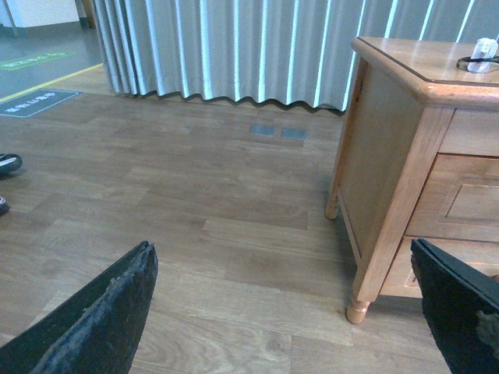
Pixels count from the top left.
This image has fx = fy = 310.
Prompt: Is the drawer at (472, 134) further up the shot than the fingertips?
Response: Yes.

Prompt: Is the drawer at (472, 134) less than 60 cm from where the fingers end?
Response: Yes.

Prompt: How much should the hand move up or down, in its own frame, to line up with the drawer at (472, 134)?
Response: 7.1 cm down.

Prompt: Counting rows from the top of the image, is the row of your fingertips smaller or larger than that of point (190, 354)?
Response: Smaller.

